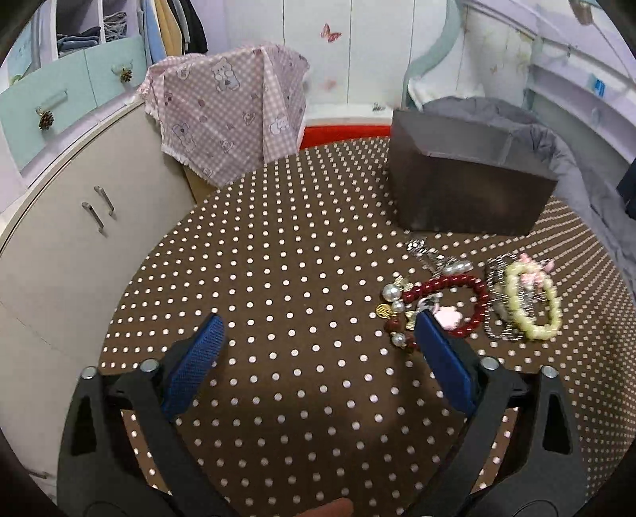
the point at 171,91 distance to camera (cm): 64
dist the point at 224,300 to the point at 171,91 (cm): 92
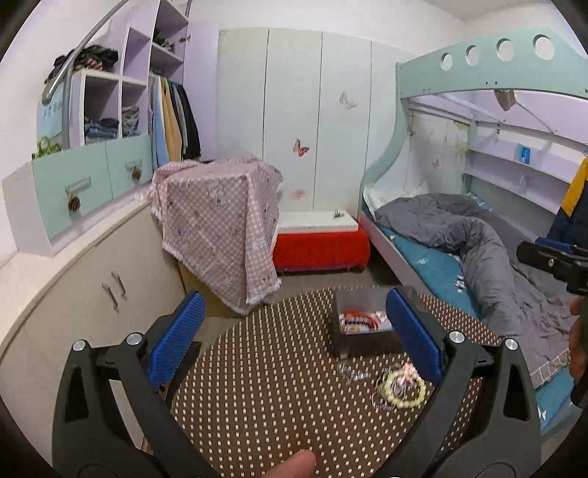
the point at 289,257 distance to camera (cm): 153
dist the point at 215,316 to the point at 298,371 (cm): 111
